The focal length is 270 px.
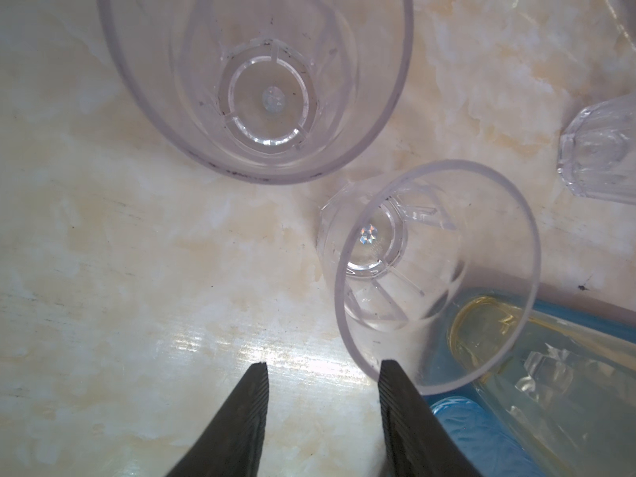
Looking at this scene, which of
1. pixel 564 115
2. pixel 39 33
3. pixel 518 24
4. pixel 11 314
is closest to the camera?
pixel 39 33

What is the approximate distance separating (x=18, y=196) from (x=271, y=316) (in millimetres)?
147

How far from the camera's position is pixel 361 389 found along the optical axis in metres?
0.204

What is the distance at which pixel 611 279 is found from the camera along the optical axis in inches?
9.09

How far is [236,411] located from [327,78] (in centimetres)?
15.9

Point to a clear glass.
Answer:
[435, 276]

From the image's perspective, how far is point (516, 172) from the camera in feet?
0.631

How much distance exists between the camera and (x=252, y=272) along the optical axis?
0.170 m

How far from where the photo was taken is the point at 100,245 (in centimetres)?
15.1

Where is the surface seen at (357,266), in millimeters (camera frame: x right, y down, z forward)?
(28, 17, 183)

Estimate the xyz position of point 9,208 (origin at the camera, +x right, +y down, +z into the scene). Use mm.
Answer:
(-160, -15, 139)

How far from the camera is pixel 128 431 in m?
0.176

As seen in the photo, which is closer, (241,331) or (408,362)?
(241,331)

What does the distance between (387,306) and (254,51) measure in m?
0.174

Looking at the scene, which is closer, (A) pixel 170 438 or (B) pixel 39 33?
(B) pixel 39 33

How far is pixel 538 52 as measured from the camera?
17.7cm

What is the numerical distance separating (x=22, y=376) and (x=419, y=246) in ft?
0.829

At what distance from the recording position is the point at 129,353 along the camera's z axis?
0.545 feet
